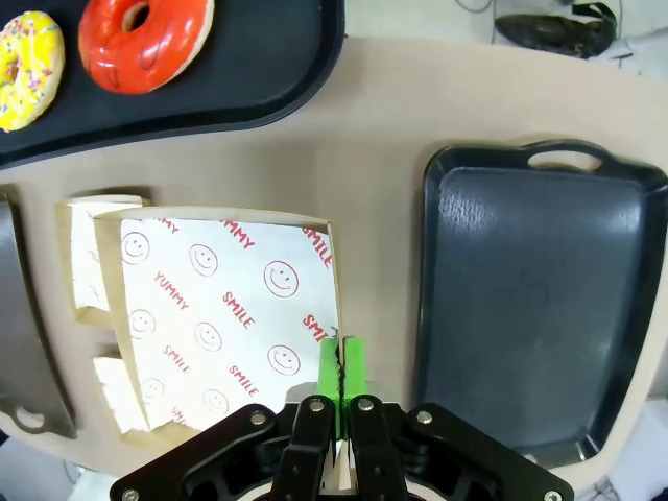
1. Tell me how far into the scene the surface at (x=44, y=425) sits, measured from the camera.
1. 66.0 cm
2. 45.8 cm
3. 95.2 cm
2
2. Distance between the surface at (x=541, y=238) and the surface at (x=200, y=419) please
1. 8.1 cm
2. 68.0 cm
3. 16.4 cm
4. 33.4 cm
4
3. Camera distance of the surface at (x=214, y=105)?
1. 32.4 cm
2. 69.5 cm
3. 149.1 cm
1
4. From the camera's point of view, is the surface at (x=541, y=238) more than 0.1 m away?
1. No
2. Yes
2
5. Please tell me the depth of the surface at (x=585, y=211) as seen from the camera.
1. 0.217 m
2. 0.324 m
2
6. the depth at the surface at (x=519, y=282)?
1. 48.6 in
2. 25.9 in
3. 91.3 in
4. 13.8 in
4
